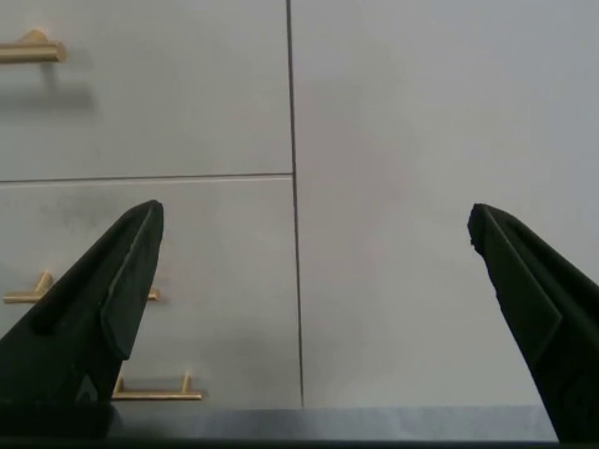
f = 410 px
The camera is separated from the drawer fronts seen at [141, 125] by 11.0 inches.
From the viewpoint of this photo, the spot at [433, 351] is 20.8 inches away.
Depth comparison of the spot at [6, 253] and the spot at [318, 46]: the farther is the spot at [6, 253].
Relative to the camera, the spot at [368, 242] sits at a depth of 14.7 inches.
